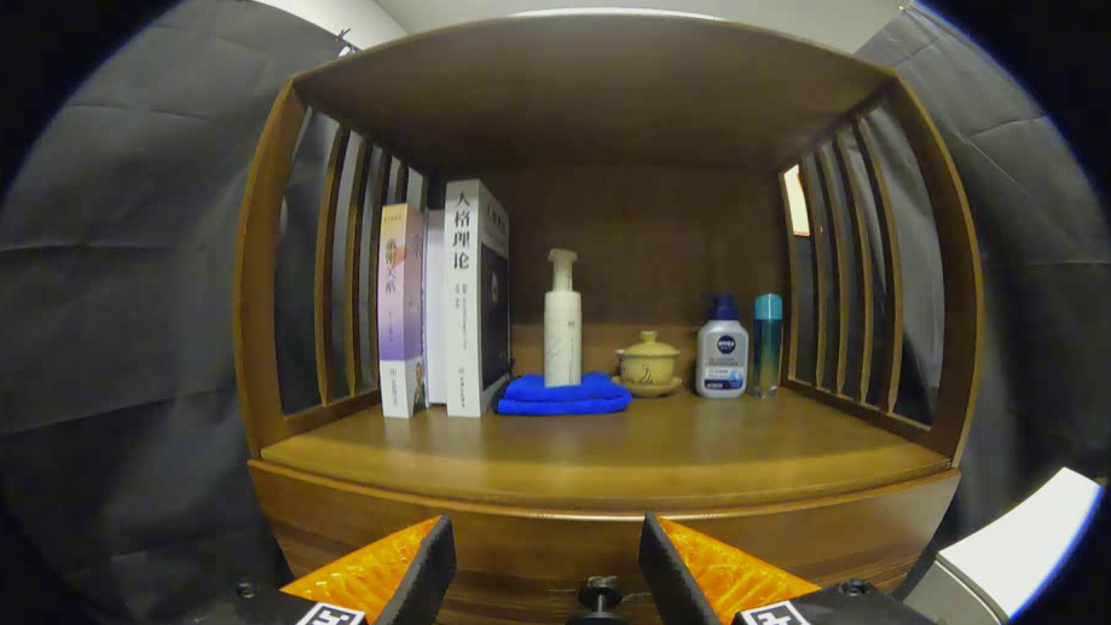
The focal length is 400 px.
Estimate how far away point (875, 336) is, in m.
0.296
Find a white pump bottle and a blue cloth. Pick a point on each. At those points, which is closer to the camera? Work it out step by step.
White pump bottle: pixel (563, 300), depth ≈ 44.0 cm
Blue cloth: pixel (596, 397), depth ≈ 39.2 cm
Comparison: 39.2 < 44.0
Answer: blue cloth
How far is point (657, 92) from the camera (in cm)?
29.4
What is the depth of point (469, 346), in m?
0.369
